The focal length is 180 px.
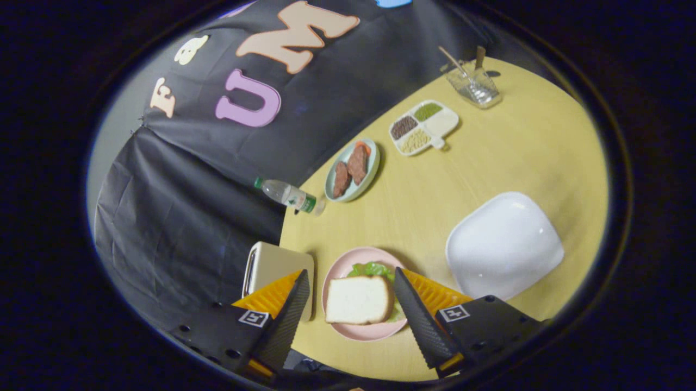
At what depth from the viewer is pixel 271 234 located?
0.907m

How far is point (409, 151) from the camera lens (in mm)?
350

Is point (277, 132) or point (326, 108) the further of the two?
point (277, 132)

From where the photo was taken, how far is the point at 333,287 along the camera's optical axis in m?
0.321

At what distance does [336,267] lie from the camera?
1.161ft

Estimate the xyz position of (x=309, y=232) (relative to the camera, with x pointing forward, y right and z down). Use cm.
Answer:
(57.0, -14.7, 11.2)

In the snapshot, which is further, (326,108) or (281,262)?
(326,108)

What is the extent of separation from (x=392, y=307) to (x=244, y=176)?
99.5 centimetres

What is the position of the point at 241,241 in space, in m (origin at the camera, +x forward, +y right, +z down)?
(0.786, -0.588, 0.234)

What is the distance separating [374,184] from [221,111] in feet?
2.658

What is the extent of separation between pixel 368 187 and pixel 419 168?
0.141 m

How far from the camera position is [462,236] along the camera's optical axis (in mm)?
208

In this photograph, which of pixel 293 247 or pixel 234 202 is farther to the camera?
pixel 234 202

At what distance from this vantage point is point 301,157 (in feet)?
2.643

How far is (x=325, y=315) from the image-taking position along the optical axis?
0.983 feet

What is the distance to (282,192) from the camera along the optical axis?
1.562 ft

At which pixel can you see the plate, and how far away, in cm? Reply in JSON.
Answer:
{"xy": [341, 271], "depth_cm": 34.9}

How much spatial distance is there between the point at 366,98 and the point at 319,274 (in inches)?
27.68
